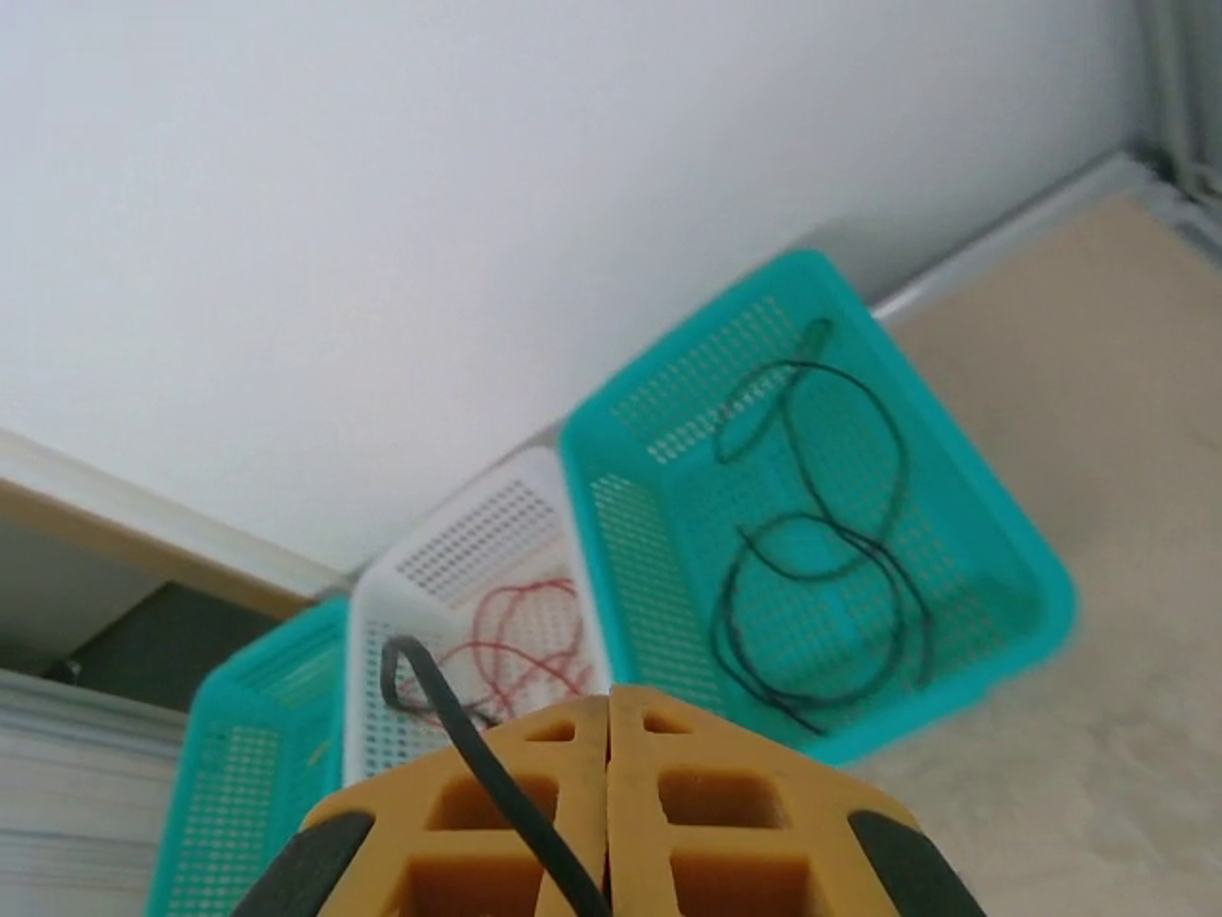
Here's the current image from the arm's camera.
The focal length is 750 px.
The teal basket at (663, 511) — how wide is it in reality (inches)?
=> 10.3
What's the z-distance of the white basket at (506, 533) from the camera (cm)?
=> 71.9
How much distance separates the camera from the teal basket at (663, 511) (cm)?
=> 66.1
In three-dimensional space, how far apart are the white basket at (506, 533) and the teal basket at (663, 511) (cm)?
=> 15.9
